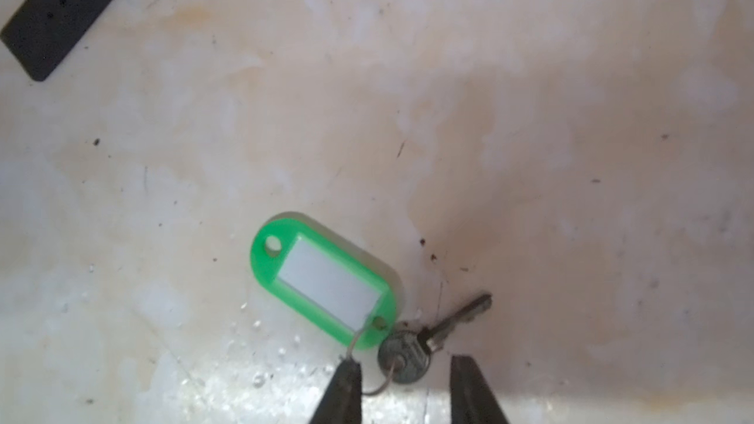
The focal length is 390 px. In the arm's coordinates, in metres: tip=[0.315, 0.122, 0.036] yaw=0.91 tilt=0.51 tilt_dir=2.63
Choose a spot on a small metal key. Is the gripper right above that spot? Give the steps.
Small metal key: pixel (407, 347)
Where the gripper would land: (407, 350)
Offset right in the image: about 0.000 m
Offset up in the image: about 0.001 m
Image right, in the arm's axes = (cos(yaw), sin(yaw)) = (cos(0.91), sin(0.91)) = (0.614, 0.790)
Image up, in the arm's axes = (-sin(yaw), cos(yaw)) = (-0.790, 0.614)
Move = offset right * image right + offset up * image up = 0.000 * (0.614, 0.790) + 0.001 * (-0.790, 0.614) = (-0.001, 0.001) m
New position = tip + move = (0.315, 0.122) + (-0.001, 0.001) = (0.314, 0.123) m
Distance to move = sqrt((-0.001)^2 + 0.001^2) = 0.001 m
Lined up (within 0.02 m)? 0.001 < 0.02, so yes
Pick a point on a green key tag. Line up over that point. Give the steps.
Green key tag: pixel (341, 296)
Where the gripper would land: (407, 350)
Offset right in the image: about -0.020 m
Offset up in the image: about 0.015 m
Image right, in the arm's axes = (cos(yaw), sin(yaw)) = (cos(0.91), sin(0.91)) = (0.614, 0.790)
Image up, in the arm's axes = (-sin(yaw), cos(yaw)) = (-0.790, 0.614)
Move = offset right * image right + offset up * image up = -0.020 * (0.614, 0.790) + 0.015 * (-0.790, 0.614) = (-0.024, -0.007) m
New position = tip + move = (0.315, 0.122) + (-0.024, -0.007) = (0.291, 0.115) m
Distance to move = sqrt((-0.024)^2 + (-0.007)^2) = 0.025 m
Already lined up (within 0.02 m)? 0.025 >= 0.02, so no
